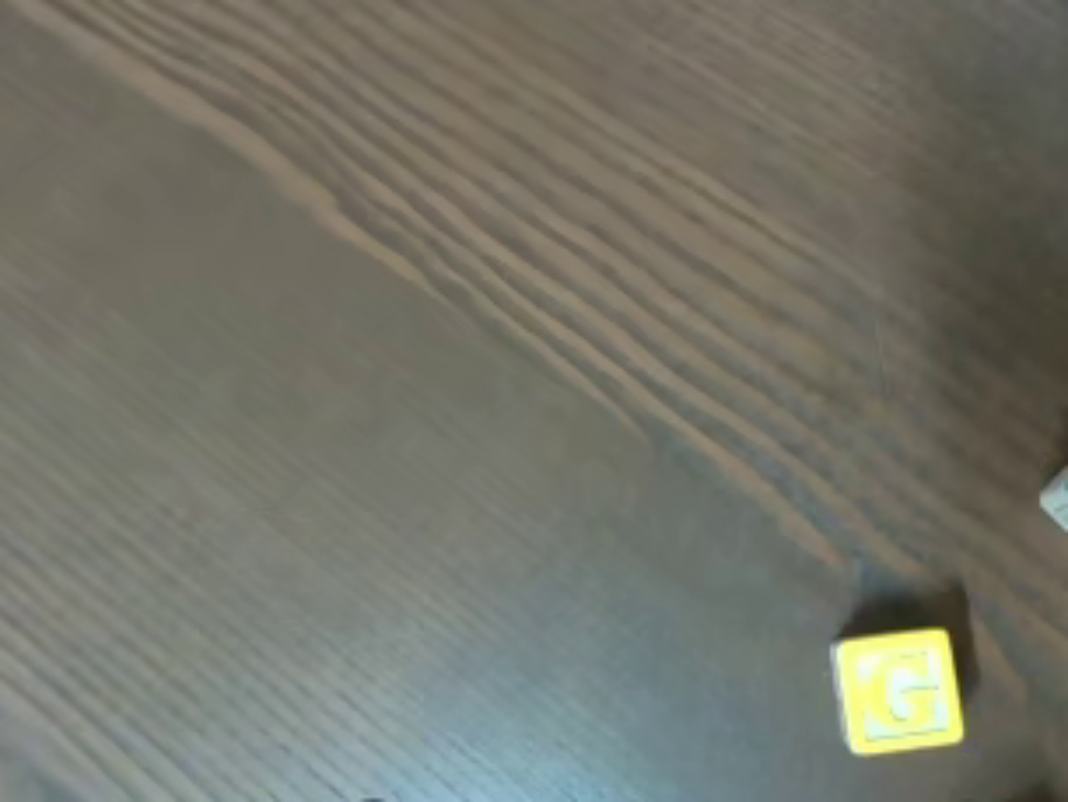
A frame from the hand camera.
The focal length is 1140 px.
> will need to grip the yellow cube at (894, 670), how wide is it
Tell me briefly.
Looks like 0.031m.
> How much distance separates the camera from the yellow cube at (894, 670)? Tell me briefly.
Roughly 0.303m from the viewpoint.
